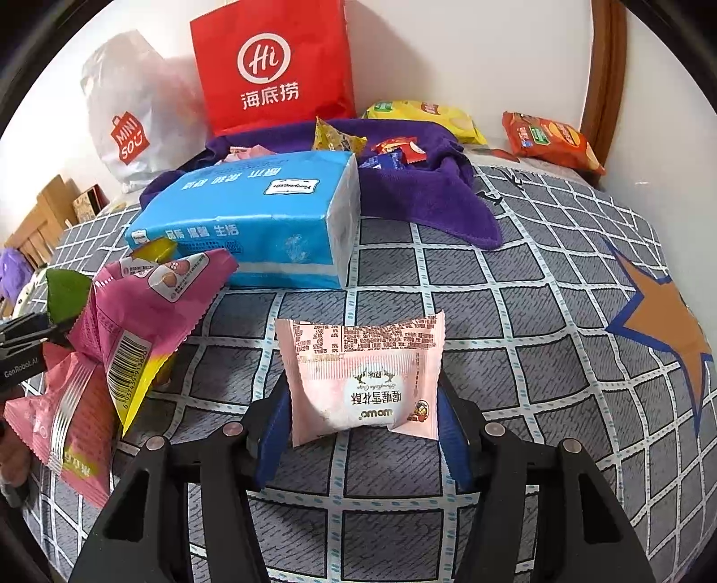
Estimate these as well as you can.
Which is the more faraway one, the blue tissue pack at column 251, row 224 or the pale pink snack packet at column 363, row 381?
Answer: the blue tissue pack
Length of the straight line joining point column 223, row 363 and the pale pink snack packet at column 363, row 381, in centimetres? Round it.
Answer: 8 centimetres
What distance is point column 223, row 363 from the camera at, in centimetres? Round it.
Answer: 13 centimetres
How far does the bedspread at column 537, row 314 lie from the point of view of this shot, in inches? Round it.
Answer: 5 inches
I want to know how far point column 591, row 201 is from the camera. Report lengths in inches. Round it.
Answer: 9 inches
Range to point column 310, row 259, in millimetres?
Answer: 136 millimetres
